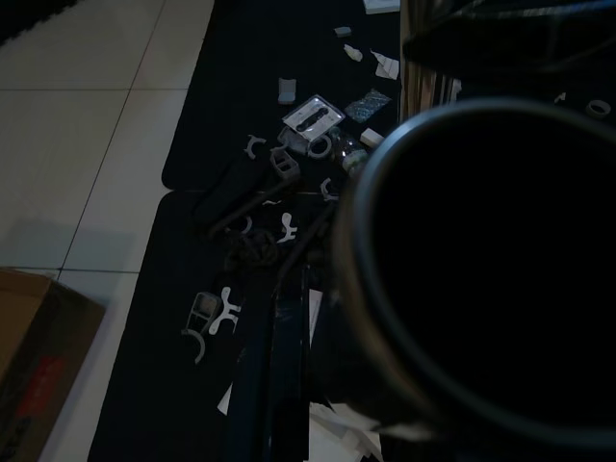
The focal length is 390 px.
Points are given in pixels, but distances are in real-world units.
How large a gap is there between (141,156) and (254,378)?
95.3 centimetres

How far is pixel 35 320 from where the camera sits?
0.566m

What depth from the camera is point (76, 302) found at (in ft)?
2.133

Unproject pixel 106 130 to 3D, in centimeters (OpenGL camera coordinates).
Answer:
(-52.1, 25.1, -95.1)

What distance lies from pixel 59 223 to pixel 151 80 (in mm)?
452

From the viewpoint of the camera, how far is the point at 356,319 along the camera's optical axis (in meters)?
0.064

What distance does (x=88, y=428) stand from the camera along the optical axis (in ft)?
2.105

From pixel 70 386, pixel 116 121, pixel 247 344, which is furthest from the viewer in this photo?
pixel 116 121

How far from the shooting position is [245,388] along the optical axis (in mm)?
66

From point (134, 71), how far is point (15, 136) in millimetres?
338

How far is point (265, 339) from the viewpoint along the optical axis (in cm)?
7.2

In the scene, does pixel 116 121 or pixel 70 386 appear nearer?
pixel 70 386

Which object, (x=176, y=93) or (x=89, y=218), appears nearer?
(x=89, y=218)

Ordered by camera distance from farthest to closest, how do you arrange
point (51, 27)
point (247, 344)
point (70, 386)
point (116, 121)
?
point (51, 27)
point (116, 121)
point (70, 386)
point (247, 344)

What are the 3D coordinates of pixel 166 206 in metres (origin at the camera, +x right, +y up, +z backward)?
(-0.320, 0.053, -0.829)

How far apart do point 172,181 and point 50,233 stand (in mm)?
281

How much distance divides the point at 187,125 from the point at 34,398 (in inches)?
25.10

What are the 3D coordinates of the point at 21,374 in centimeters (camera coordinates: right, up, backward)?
(-43.1, -21.1, -55.8)

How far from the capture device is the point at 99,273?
0.771 m

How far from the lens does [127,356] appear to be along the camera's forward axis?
27.17 inches

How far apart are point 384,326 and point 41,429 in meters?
0.794

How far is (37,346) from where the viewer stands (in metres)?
0.577

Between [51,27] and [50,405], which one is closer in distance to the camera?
[50,405]
